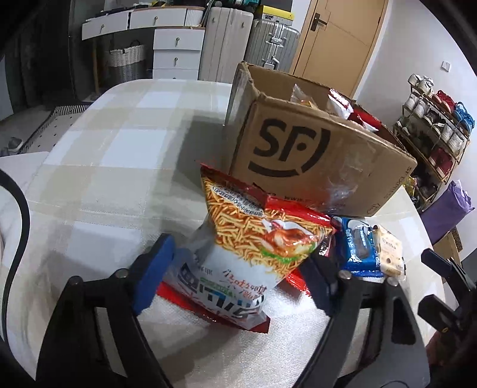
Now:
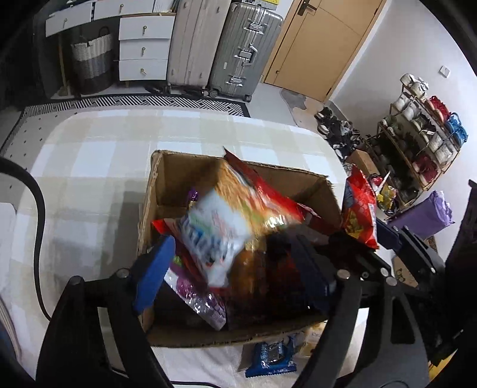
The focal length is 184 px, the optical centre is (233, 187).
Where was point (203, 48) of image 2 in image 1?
[231, 60]
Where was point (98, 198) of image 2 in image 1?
[166, 118]
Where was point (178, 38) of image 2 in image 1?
[208, 49]
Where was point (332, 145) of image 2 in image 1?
hidden
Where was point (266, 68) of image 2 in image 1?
hidden
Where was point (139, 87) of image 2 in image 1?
hidden
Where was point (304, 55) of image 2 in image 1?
[320, 68]
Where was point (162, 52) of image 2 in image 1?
[193, 63]
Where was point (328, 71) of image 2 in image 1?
[344, 82]
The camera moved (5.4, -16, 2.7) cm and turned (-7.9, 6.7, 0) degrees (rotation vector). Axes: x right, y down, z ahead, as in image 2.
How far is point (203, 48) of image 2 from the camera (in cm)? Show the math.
Match in image 1: (231, 60)
Lens distortion: too large to triangulate
Depth by eye ~ 89.4 cm
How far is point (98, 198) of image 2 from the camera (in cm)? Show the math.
Match in image 1: (166, 118)
Lens distortion: too large to triangulate
Depth by eye ~ 20.7 cm
